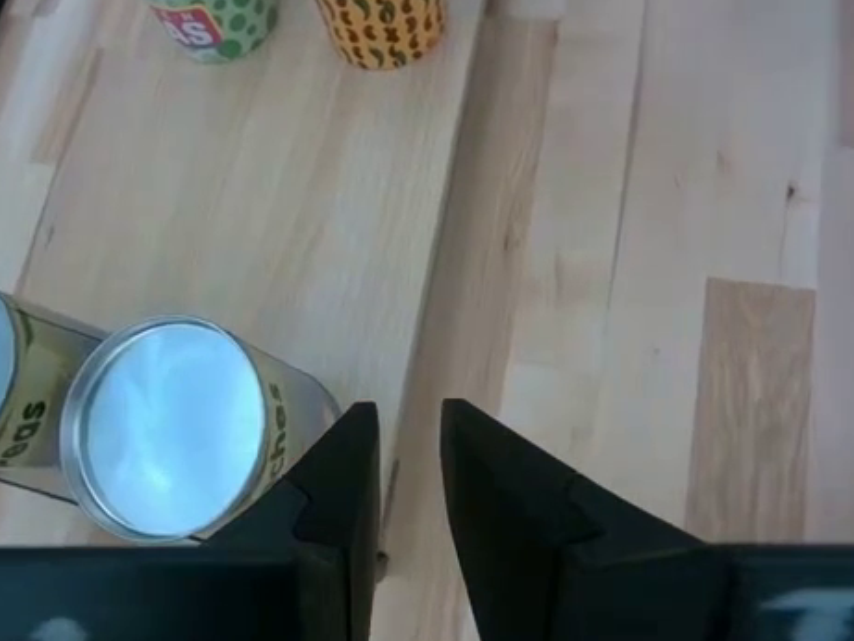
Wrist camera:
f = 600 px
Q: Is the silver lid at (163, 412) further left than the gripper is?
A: yes
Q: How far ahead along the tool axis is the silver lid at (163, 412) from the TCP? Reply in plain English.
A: In the gripper's forward direction, the gap from the tips to the silver lid at (163, 412) measures 2.6 in.
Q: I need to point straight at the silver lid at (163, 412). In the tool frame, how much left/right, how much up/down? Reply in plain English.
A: The sideways and vertical offset from the gripper's axis to the silver lid at (163, 412) is 2.7 in to the left and 1.3 in down.
